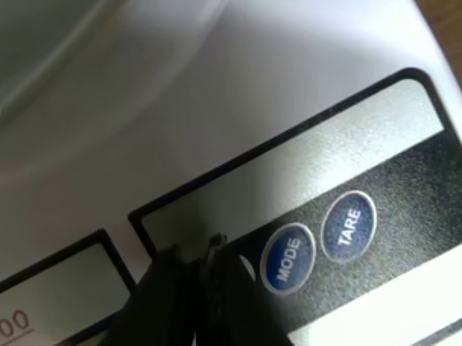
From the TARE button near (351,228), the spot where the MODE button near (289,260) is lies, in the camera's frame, 0.5 inches left, 0.3 inches down and 0.0 inches forward.
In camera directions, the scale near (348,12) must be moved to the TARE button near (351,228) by 0.0 inches right, 1.8 inches down and 0.1 inches forward.
